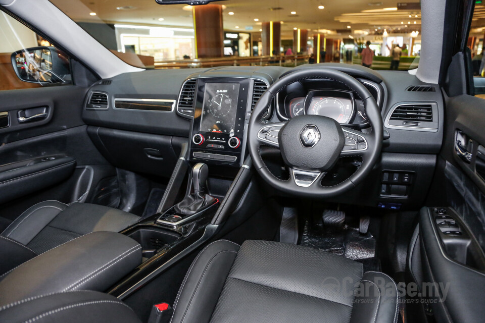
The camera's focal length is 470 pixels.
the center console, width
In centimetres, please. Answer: Just about 17 cm.
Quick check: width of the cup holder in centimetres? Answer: Close to 8 cm.
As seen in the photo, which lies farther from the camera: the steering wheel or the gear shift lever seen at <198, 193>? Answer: The gear shift lever sits farther back.
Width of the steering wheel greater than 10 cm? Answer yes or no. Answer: Yes
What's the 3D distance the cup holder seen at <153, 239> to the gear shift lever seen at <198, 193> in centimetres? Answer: Roughly 21 cm in a straight line.
